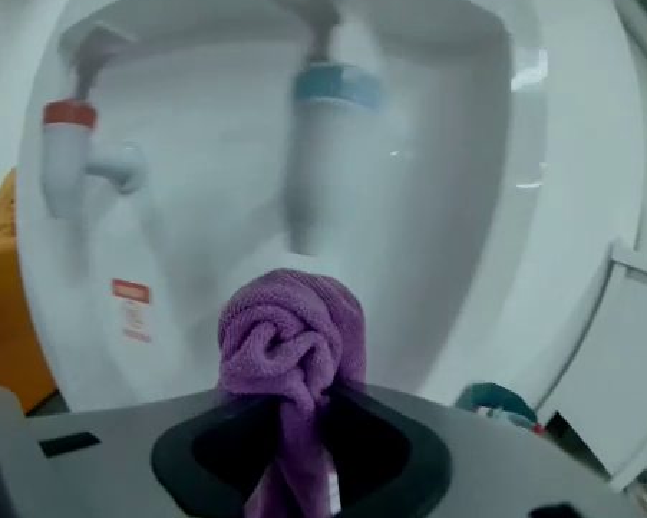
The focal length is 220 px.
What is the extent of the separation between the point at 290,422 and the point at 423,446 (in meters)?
0.06

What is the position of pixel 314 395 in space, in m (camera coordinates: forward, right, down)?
(0.093, -0.004, 0.066)

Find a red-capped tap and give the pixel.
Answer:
(71, 155)

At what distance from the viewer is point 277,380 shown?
8.9 centimetres

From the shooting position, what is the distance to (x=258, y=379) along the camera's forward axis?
8.7 cm

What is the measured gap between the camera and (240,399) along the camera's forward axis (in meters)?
0.08

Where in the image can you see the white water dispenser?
(452, 198)

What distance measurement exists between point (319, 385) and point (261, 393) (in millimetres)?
28

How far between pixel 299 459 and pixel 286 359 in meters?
0.06

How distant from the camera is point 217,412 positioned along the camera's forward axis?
65mm

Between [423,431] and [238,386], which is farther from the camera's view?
[238,386]

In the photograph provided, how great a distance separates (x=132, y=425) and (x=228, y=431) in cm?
3.4

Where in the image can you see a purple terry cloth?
(290,340)

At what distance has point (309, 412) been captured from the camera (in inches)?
3.47

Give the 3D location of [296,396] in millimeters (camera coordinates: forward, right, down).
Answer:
(88, -12, 63)

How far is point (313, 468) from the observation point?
0.09 m

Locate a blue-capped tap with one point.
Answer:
(317, 124)

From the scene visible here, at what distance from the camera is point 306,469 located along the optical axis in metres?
0.08

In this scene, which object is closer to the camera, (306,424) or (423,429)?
(423,429)

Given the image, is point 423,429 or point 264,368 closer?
point 423,429

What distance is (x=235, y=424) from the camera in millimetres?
65
